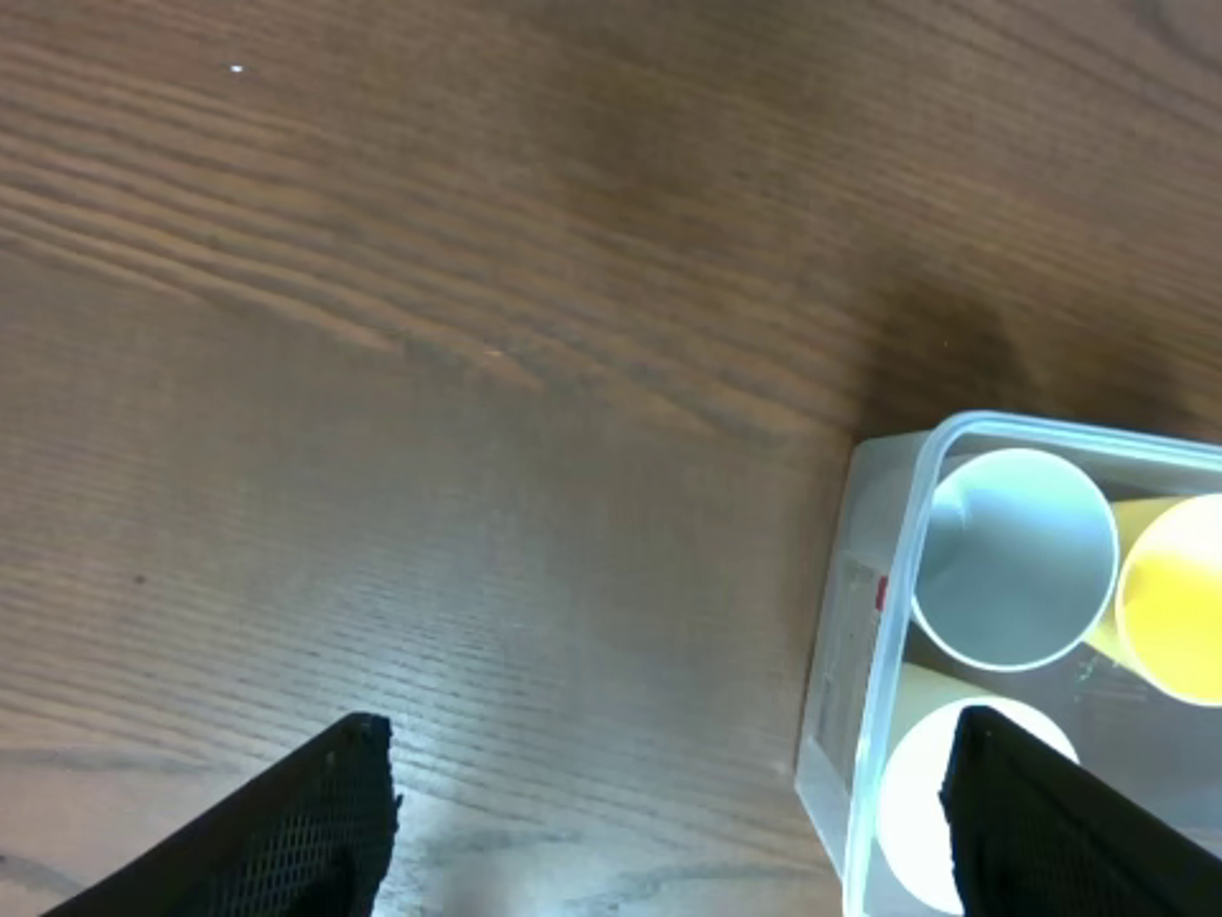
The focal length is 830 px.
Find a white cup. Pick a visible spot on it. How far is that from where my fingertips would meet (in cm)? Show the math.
Where the fingertips would meet: at (644, 752), depth ~ 9.5 cm
White cup: at (1022, 556), depth ~ 32.5 cm
Ahead = object depth - fingertip depth = 32.5 - 9.5 = 23.0 cm
Right of the fingertips ~ 14.6 cm
Down from the fingertips ~ 0.4 cm
Straight-line distance = sqrt(ahead**2 + right**2 + down**2) = sqrt(23.0**2 + 14.6**2 + 0.4**2) = 27.2 cm
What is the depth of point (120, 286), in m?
0.322
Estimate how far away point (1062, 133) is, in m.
0.372
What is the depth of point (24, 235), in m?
0.316
